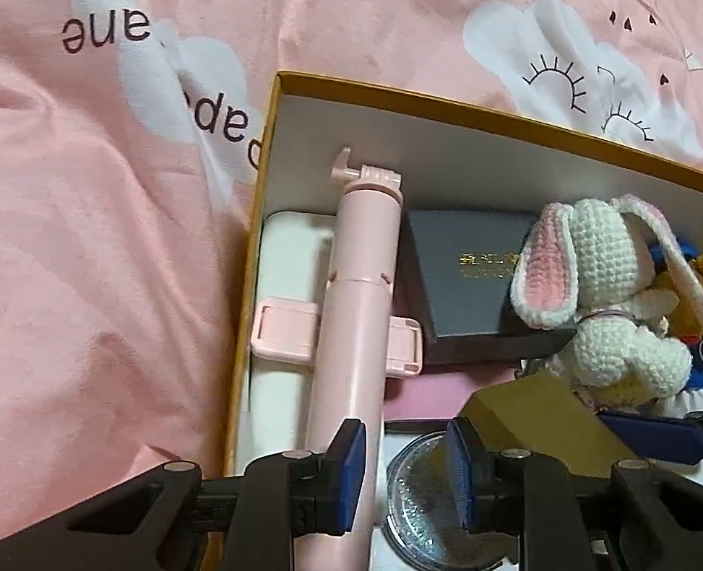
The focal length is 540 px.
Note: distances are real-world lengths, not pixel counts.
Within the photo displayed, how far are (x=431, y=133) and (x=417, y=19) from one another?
0.499 feet

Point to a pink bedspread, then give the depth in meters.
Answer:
(47, 254), 0.176 meters

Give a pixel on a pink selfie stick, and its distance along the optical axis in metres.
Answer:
[352, 327], 0.205 metres

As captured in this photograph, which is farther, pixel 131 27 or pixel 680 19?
pixel 680 19

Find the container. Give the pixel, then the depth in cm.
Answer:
[480, 117], 22.1 cm

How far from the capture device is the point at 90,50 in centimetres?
21.1

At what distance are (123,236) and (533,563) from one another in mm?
194

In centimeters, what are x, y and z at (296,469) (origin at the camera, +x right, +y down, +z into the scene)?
(-1.1, 3.6, 10.1)

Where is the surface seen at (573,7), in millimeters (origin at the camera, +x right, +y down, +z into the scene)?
(177, -234, 377)

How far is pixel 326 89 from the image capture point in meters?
0.213

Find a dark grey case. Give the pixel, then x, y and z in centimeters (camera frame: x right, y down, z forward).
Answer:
(467, 270), at (5.4, -0.7, 24.6)

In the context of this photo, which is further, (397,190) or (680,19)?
(680,19)

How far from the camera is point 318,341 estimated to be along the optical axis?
0.210 m

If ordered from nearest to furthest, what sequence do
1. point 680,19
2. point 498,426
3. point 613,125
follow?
point 498,426 < point 613,125 < point 680,19

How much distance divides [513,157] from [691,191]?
10.9 cm

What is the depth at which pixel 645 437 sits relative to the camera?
0.639ft

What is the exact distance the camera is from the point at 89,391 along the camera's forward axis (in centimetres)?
16.6

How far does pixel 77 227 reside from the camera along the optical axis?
19.1 centimetres

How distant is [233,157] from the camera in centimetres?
27.3

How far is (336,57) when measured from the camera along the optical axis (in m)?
0.306

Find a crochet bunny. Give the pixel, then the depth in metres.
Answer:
(596, 284), 0.243 metres

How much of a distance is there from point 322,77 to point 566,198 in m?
0.138

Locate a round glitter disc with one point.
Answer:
(430,515)
